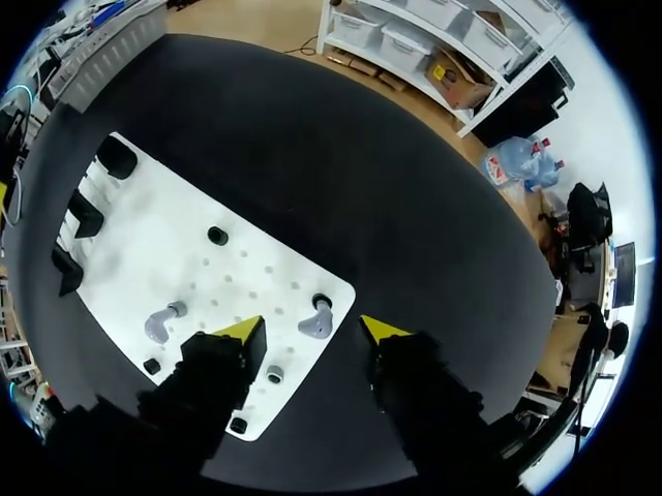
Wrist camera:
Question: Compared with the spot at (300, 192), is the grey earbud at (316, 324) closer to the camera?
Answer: yes

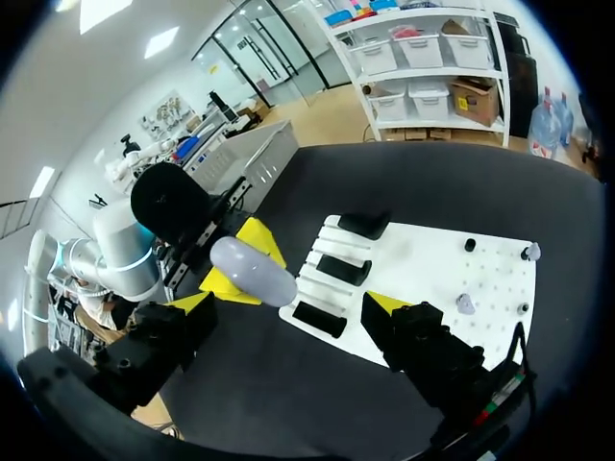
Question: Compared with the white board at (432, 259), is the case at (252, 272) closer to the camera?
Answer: yes

